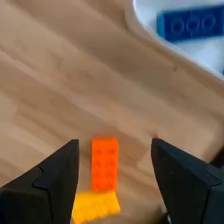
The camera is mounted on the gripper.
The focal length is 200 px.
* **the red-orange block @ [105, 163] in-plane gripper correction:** 2 millimetres left; 89 millimetres down.
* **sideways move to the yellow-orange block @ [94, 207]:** 15 millimetres left.
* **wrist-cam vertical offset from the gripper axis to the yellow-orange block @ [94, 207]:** 152 millimetres down.
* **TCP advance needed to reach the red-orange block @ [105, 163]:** 114 millimetres.
